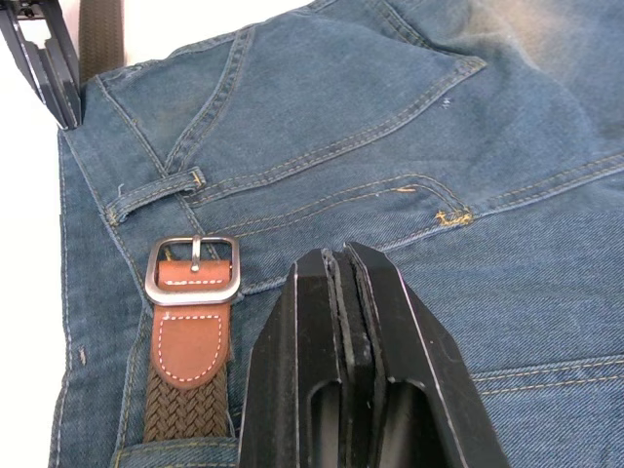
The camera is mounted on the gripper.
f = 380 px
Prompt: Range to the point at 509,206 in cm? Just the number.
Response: 21.3

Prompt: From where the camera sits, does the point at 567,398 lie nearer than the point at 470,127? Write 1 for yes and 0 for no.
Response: 1

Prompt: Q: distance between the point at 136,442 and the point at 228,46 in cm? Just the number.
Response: 25.9

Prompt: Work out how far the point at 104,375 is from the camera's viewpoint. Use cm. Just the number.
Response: 16.4

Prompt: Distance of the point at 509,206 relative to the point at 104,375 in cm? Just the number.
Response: 22.0

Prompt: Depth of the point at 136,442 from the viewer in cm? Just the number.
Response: 14.6

